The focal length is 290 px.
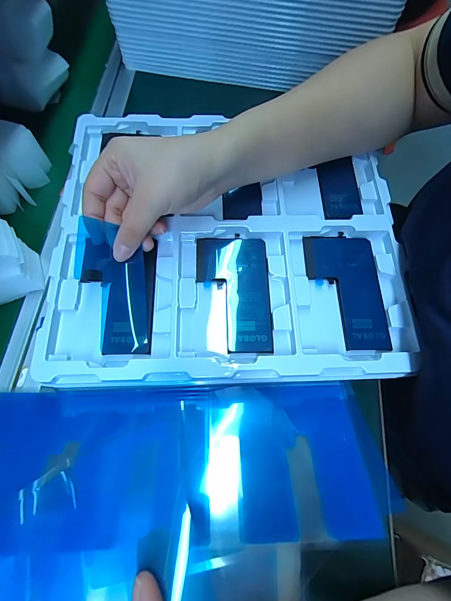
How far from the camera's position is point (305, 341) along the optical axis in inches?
10.11

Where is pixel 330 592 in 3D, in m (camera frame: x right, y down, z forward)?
(0.076, 0.212, 0.214)

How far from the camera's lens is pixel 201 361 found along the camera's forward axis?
237 mm

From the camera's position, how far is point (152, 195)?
0.221 meters

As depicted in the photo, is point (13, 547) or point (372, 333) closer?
point (13, 547)

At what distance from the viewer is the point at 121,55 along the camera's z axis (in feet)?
1.290

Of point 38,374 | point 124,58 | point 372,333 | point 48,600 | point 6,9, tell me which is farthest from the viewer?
point 124,58

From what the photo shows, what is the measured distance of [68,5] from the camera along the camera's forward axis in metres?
0.795

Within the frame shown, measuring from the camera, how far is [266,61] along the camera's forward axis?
14.25 inches

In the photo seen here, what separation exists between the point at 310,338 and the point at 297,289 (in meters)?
0.045

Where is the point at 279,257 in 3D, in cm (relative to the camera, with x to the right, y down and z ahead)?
(5.1, -4.0, 27.6)

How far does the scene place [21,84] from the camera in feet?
1.113

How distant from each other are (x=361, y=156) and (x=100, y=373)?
33.0 cm

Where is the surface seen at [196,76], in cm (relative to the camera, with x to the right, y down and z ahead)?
(-3.9, -29.9, 39.3)

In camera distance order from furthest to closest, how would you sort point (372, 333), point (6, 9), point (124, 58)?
1. point (124, 58)
2. point (6, 9)
3. point (372, 333)

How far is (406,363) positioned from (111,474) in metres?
0.248

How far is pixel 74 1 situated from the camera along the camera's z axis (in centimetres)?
78.6

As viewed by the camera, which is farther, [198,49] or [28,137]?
[198,49]

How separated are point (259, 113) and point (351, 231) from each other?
136 millimetres

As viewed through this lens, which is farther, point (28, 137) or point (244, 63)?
point (244, 63)

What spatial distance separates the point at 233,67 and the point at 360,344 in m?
0.373

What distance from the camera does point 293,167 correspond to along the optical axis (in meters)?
0.282

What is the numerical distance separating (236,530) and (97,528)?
92mm
